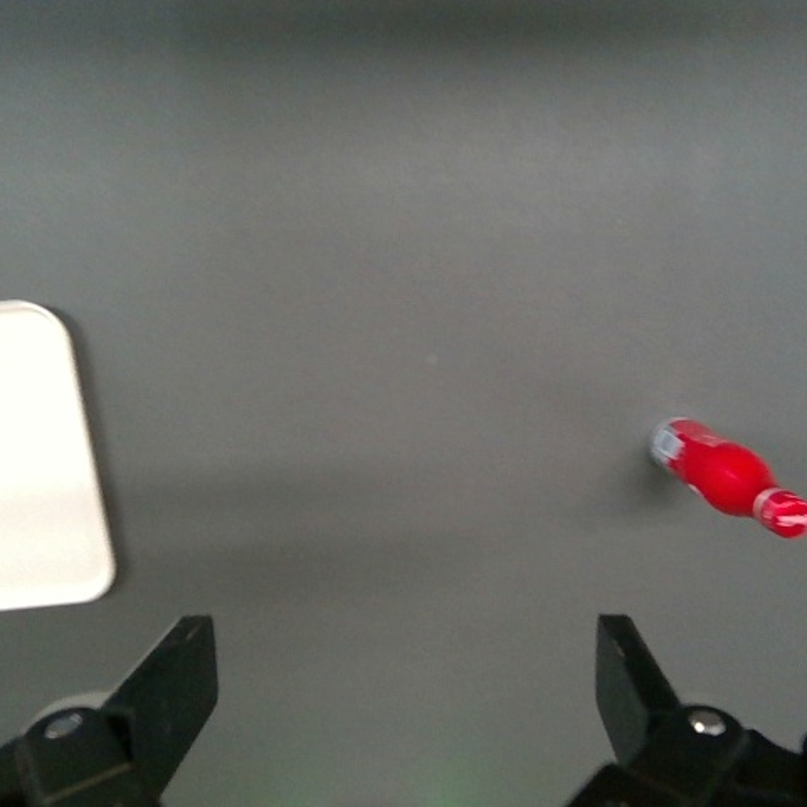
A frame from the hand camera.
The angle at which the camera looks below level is 80°.
